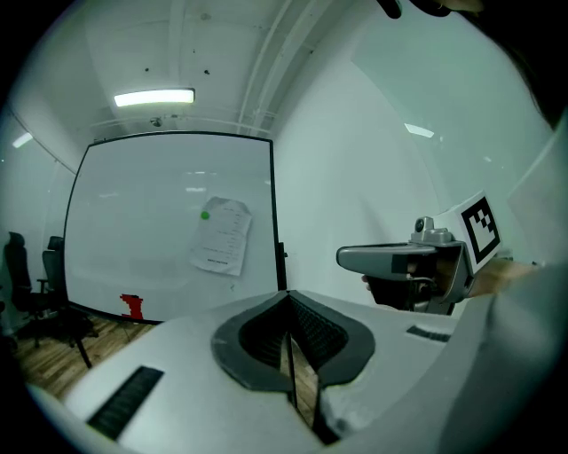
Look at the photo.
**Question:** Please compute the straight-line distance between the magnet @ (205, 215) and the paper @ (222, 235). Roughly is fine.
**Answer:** 11 centimeters.

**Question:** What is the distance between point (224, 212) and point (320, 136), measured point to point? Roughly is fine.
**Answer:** 104 centimeters.

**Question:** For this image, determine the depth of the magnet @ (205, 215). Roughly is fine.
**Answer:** 50 centimeters.

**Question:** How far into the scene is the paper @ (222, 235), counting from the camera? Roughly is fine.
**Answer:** 51 centimeters.

